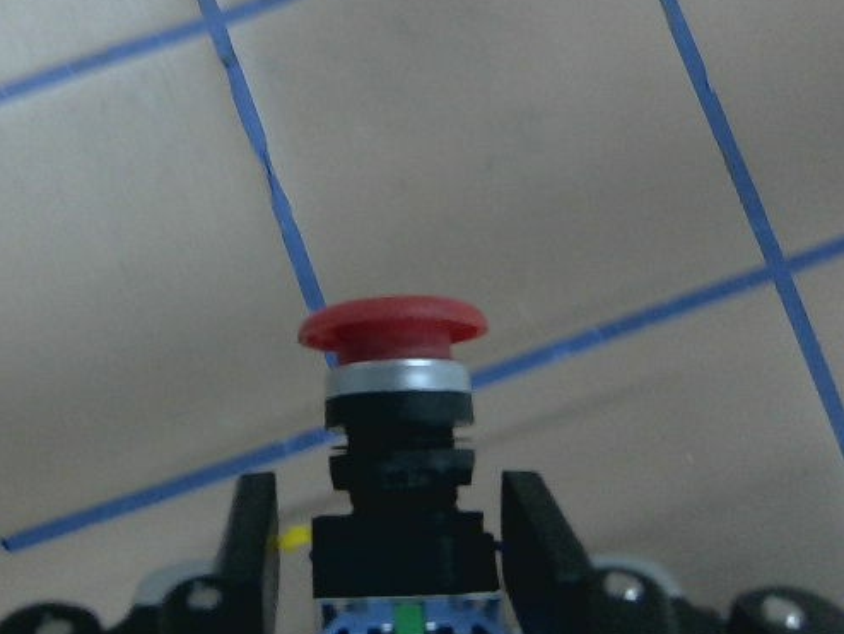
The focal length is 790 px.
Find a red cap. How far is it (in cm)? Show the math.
Pixel: (381, 327)
Opposite edges: (299, 333), (485, 323)
Size in the image = sqrt((485 - 299)^2 + (333 - 323)^2) = 186 px
Actual size ≈ 3.7 cm
Depth = focal length * actual size / size in the image = 790 * 3.7 / 186 = 15.7 cm
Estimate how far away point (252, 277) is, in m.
0.43
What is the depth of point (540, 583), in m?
0.12
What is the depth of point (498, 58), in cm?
43.8
